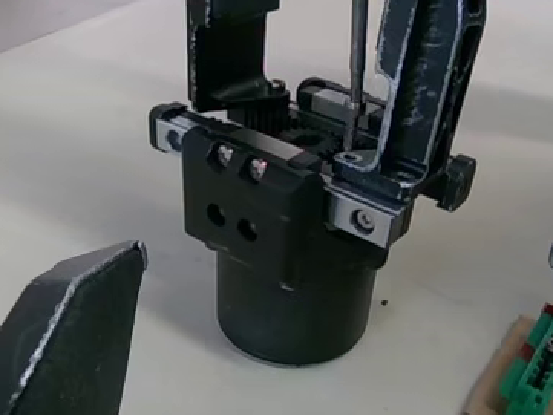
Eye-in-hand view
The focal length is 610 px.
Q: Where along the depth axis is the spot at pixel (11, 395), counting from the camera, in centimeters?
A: That's 6.1 cm.
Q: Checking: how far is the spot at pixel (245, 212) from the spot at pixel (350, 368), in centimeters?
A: I'd say 6.5 cm.
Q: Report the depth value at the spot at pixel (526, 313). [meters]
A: It's roughly 0.200 m from the lens.
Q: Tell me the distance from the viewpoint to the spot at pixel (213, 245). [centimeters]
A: Roughly 15.4 cm from the viewpoint.
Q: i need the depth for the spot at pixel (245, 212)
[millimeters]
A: About 141 mm.
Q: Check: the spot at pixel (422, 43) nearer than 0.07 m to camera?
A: no
